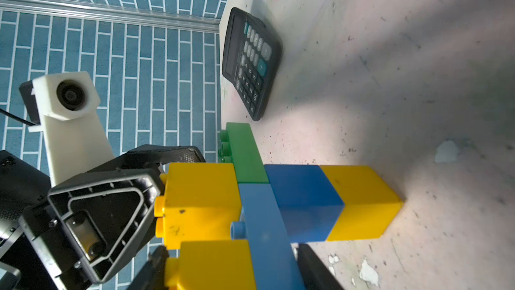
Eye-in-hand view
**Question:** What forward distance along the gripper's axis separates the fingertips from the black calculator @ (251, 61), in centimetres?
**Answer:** 27.8

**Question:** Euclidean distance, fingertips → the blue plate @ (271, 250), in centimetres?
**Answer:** 2.0

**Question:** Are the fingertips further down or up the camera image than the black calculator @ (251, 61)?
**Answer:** down

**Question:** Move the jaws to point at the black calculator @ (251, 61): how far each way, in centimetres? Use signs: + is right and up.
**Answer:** 3.2, 2.4

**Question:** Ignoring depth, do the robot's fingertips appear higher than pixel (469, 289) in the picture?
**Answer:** yes

